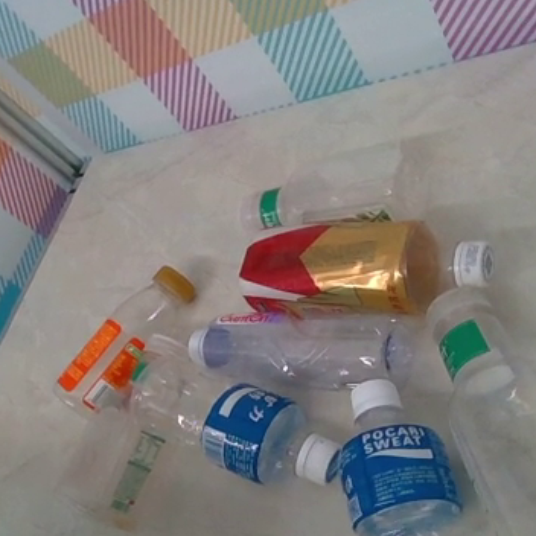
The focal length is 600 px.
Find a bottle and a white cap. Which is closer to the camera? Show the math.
Bottle: pixel (93, 384), depth ≈ 53.2 cm
White cap: pixel (373, 393), depth ≈ 37.2 cm
Comparison: 37.2 < 53.2
Closer to the camera: white cap
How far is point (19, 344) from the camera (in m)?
0.747
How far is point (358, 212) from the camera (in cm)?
45.4
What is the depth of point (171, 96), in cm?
71.6
